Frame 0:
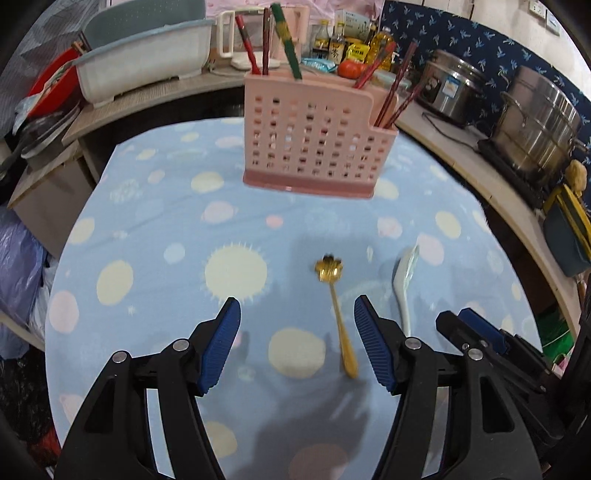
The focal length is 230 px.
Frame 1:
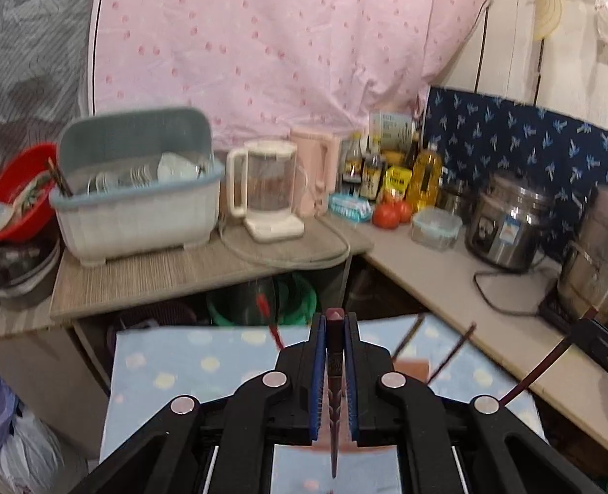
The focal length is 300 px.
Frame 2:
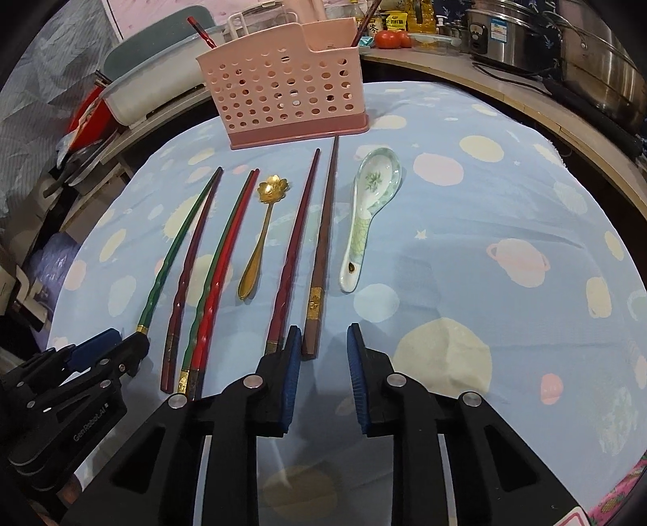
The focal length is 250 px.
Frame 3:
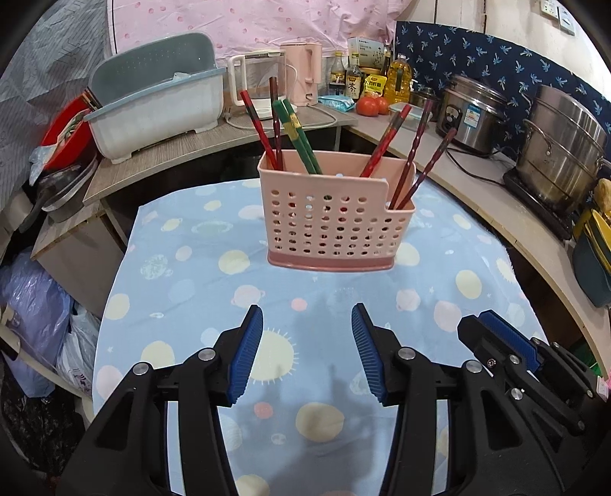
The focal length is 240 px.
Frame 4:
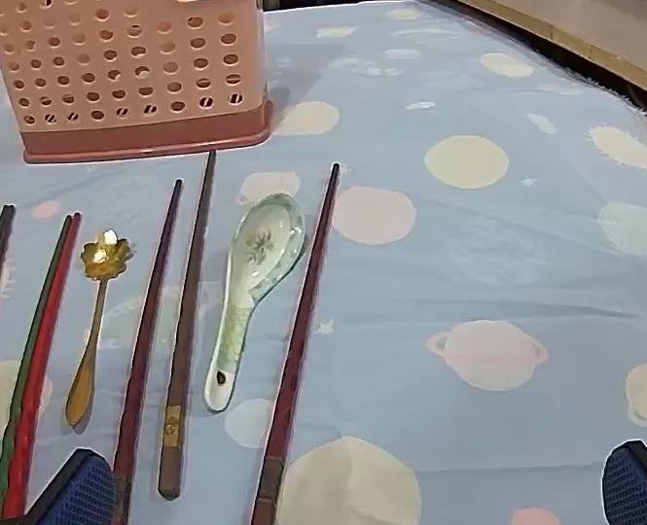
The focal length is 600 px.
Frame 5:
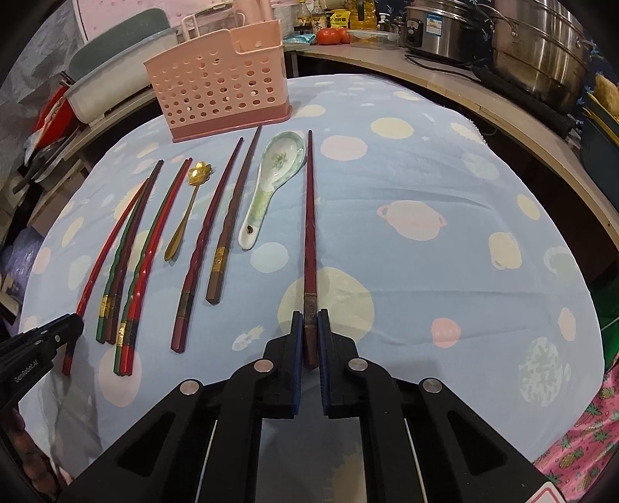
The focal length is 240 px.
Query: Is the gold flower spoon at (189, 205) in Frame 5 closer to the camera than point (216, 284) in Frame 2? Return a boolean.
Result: false
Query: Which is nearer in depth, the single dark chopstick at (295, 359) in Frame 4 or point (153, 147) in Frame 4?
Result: the single dark chopstick at (295, 359) in Frame 4
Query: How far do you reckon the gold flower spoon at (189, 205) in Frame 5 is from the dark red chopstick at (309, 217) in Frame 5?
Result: 11.4cm
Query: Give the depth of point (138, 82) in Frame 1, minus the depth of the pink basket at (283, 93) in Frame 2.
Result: 39.9cm
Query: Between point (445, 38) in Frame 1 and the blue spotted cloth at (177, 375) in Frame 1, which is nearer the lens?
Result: the blue spotted cloth at (177, 375) in Frame 1
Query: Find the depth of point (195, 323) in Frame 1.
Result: 81.2cm
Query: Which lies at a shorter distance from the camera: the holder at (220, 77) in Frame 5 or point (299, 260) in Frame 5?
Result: point (299, 260) in Frame 5
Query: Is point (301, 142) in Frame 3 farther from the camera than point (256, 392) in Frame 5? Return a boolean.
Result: true
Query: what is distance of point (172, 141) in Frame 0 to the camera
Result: 35.2cm
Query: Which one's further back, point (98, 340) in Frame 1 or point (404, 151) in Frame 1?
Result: point (404, 151) in Frame 1
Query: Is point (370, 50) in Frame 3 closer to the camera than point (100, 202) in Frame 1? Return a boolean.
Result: false
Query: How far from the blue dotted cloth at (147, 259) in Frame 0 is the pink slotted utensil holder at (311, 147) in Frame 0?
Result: 22.1cm
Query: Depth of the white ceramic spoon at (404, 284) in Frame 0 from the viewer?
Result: 21.4cm
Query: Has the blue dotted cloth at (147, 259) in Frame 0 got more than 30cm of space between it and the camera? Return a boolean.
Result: false
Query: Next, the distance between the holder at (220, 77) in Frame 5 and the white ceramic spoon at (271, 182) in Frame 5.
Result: 17.8cm
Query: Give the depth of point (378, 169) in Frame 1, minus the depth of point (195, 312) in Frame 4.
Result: 78.3cm
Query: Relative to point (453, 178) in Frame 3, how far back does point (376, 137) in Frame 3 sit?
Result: 13.4cm
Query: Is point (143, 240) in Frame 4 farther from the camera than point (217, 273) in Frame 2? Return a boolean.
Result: true
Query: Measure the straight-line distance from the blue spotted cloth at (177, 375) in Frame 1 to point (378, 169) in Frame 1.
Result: 94.0cm
